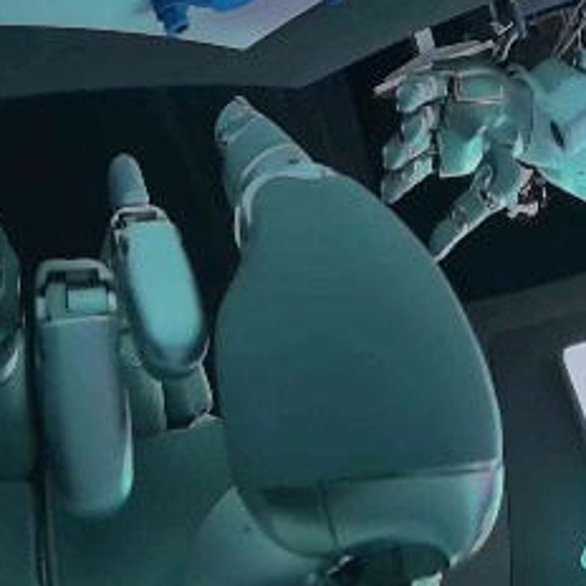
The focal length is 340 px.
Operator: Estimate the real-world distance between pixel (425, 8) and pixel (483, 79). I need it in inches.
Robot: roughly 9.9 inches
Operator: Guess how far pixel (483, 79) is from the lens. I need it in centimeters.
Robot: Approximately 24.2 centimeters.
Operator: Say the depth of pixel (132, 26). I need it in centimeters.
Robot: It's 17.5 centimeters away.
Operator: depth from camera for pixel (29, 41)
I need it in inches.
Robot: 5.2 inches.
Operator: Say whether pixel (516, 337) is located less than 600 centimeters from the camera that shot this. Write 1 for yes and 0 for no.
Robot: 1
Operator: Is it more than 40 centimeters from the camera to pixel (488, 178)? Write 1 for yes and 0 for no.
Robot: 0
